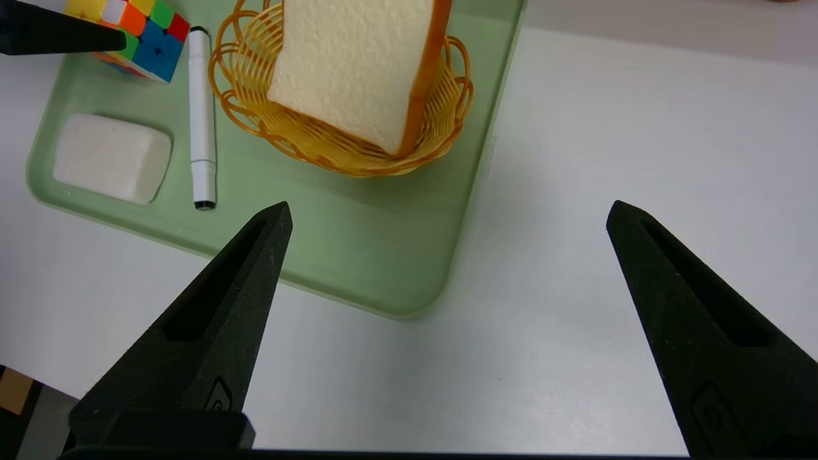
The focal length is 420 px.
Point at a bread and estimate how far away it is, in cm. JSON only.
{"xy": [359, 58], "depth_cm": 25.1}
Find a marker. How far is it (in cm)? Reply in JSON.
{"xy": [202, 141], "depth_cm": 32.1}
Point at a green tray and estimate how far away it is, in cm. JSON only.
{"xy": [376, 225], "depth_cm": 29.7}
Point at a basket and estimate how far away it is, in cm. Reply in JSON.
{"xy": [302, 136], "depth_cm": 28.2}
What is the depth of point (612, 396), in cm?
25.4
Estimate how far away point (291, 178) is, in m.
0.315
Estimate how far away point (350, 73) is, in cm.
25.7
